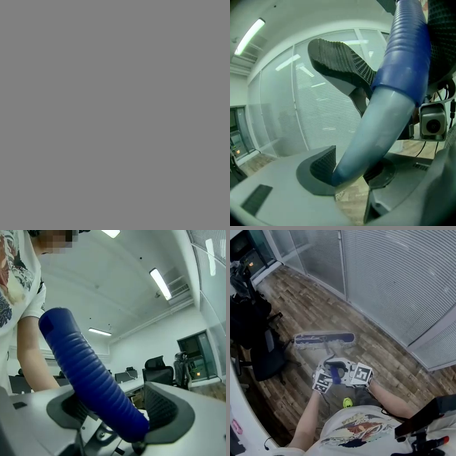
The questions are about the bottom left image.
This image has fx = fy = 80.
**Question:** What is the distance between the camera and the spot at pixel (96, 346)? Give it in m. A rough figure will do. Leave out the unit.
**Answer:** 5.25

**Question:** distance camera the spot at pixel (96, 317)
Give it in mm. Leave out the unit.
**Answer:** 3800

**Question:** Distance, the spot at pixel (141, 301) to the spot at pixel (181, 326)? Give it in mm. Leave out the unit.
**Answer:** 1917

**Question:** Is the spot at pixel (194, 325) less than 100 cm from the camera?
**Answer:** no

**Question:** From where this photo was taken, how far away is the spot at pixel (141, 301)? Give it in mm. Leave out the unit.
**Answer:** 3145

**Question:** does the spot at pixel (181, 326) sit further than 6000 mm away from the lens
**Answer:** no

